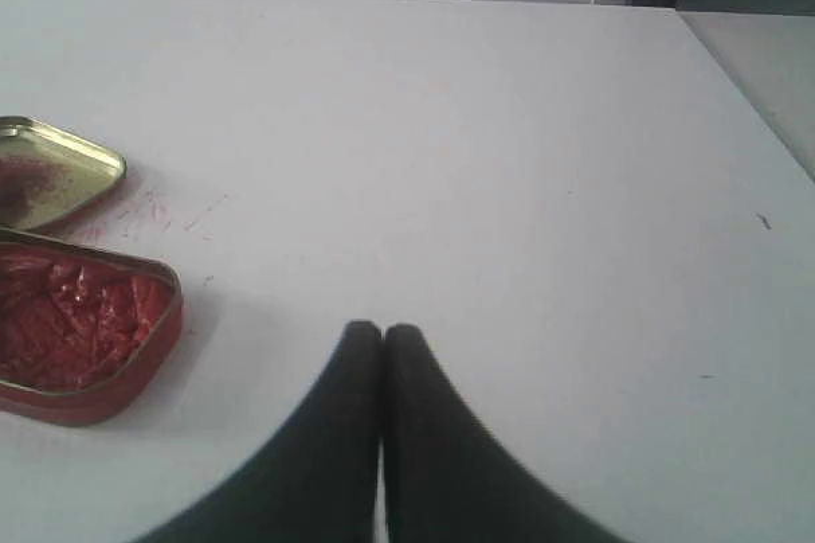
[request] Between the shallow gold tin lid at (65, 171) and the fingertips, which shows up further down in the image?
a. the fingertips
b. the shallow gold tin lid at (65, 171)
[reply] a
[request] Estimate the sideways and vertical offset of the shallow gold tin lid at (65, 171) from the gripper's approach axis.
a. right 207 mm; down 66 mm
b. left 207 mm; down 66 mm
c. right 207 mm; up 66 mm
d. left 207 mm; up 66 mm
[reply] b
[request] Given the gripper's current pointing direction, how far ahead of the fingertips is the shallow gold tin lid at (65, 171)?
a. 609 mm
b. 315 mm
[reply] b
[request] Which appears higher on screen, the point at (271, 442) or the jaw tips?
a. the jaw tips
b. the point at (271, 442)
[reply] a
